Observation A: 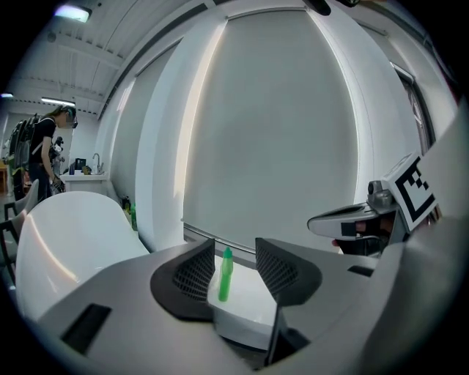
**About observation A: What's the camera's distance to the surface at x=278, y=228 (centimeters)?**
39.2 centimeters

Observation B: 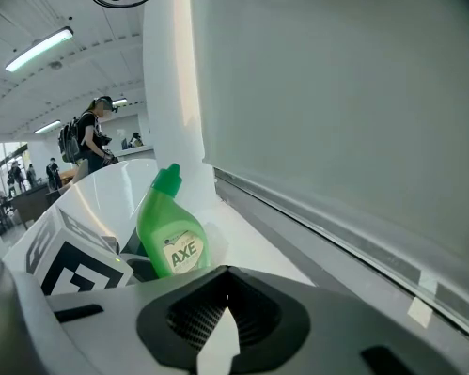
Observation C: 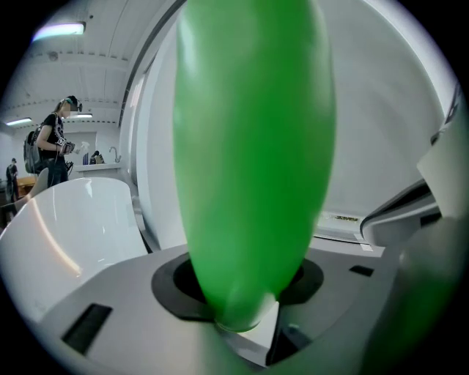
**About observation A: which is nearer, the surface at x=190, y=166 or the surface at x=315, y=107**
the surface at x=315, y=107

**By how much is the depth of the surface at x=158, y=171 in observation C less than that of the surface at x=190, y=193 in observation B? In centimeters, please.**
23.4 centimeters

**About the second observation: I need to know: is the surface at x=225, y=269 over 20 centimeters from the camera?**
no

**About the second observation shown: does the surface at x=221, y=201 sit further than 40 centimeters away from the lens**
yes

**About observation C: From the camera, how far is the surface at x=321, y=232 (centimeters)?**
33.2 centimeters

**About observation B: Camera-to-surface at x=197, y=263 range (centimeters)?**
17.7 centimeters

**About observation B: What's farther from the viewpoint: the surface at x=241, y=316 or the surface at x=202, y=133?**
the surface at x=202, y=133

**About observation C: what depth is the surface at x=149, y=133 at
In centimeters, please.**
25.8 centimeters

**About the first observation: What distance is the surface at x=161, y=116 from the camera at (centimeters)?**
38.6 centimeters

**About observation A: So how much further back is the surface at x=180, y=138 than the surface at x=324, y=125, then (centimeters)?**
18.6 centimeters

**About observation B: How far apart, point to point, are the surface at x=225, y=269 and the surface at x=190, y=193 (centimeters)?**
47.2 centimeters

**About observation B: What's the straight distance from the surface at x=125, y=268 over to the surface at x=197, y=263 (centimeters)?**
10.5 centimeters

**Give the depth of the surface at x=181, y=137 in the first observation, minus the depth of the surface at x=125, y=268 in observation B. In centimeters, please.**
41.4 centimeters

